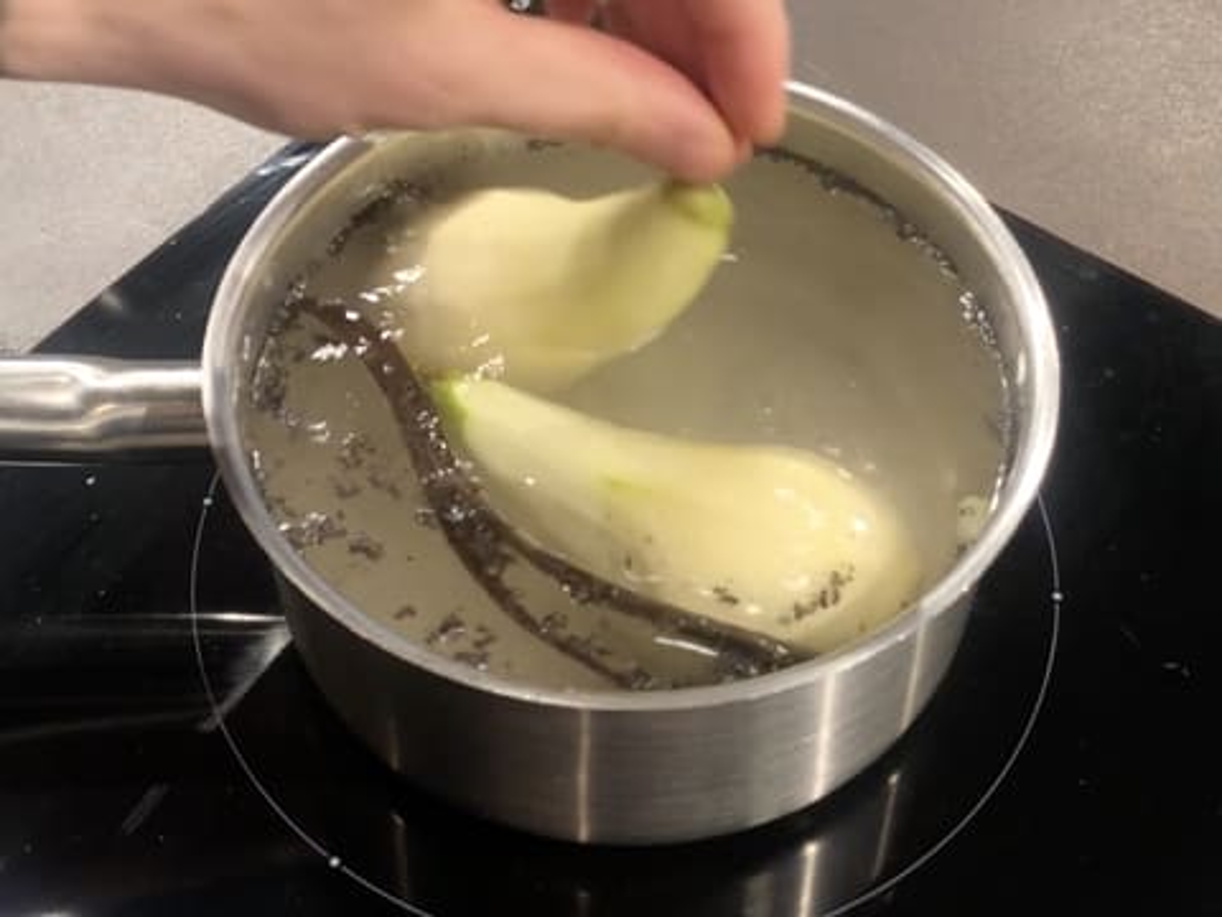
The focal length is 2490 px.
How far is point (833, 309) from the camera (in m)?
0.519
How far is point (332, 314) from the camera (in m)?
0.505
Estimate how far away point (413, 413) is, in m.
0.495
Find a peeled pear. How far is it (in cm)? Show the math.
Pixel: (691, 515)
Endpoints: (446, 429), (915, 592)
Size in pixels = √((915 − 446)² + (592 − 429)²) = 497 px
Real size ≈ 9.3 cm
Depth = focal length × real size / size in pixels = 2490 × 9.3 / 497 = 46.6 cm
